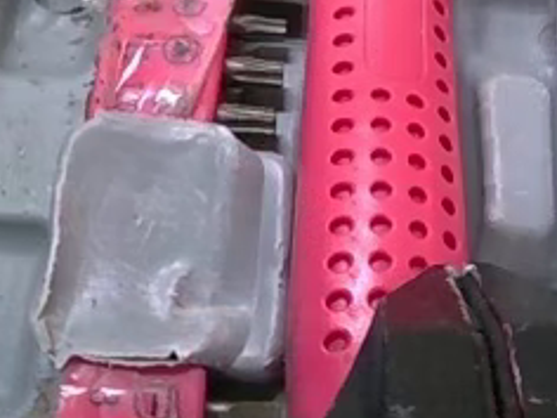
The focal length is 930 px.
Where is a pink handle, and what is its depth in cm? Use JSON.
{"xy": [381, 204], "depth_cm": 11.2}
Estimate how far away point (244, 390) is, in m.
0.11
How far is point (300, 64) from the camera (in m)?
0.13
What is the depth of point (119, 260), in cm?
11.1
